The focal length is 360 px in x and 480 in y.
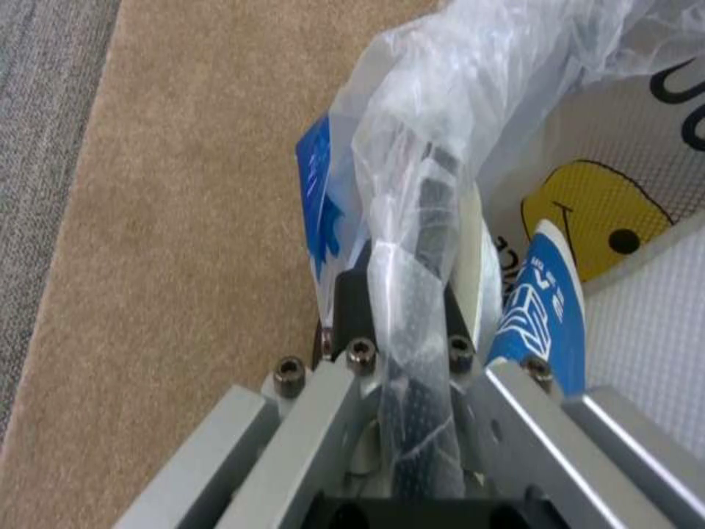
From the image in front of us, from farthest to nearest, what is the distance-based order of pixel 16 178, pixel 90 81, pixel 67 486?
pixel 90 81 > pixel 16 178 > pixel 67 486

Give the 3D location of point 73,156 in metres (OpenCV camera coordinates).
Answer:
(-0.316, -0.095, 0.402)

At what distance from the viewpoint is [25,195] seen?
381 mm

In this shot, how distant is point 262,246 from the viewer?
1.317 feet

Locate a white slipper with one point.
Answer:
(640, 184)

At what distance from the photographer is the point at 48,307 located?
0.35 metres

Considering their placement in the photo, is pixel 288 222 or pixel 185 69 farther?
pixel 185 69

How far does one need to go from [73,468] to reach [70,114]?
0.984ft

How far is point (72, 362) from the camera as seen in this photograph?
0.34 meters

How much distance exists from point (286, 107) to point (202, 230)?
161 millimetres

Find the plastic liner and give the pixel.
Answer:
(412,220)

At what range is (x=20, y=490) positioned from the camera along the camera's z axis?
0.30m

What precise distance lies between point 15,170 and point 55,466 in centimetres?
24.8

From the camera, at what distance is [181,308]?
369mm

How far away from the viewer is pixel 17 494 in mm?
304

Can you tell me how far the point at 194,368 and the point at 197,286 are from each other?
2.56 inches

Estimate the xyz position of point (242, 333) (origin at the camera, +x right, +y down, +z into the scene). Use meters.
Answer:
(-0.113, 0.052, 0.372)

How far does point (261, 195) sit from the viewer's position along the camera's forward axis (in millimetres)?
418

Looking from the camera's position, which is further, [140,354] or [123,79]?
[123,79]
